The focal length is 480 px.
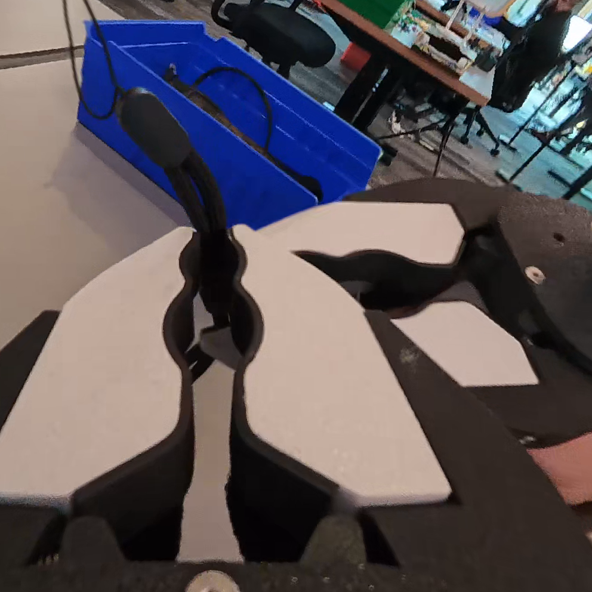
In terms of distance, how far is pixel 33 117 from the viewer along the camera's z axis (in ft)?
1.453

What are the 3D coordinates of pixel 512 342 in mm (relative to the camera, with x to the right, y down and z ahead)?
(61, 12, 152)

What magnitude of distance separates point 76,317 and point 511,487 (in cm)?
7.5

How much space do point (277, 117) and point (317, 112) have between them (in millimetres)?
50

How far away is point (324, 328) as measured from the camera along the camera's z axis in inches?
3.66

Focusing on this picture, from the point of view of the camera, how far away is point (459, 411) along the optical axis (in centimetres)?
8.1

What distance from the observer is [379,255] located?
6.24 inches

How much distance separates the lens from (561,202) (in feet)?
0.621

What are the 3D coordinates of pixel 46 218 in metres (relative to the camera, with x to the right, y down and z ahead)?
(-0.207, -0.066, 0.367)

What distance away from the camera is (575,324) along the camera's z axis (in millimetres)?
158

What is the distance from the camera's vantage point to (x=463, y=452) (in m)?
0.074

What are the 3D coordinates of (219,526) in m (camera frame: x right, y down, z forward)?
(-0.047, 0.135, 0.288)

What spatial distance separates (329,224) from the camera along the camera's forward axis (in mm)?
157

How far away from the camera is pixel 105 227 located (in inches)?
15.67
